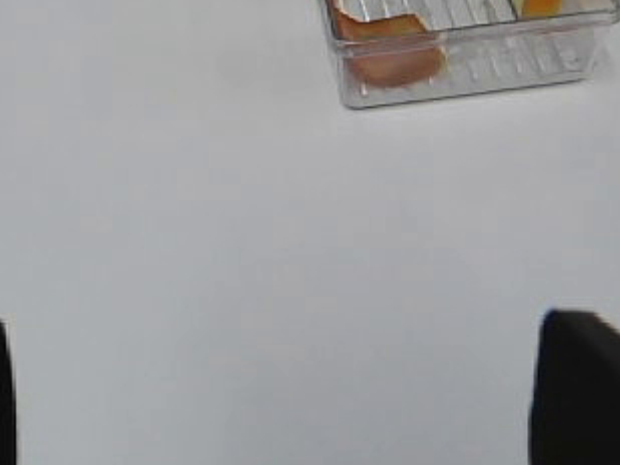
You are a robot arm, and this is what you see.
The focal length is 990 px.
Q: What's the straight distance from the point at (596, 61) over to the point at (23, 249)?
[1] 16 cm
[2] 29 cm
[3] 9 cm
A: 2
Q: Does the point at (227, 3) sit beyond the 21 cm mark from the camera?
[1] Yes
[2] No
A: 1
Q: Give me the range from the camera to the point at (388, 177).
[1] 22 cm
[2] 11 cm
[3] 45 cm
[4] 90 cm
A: 3
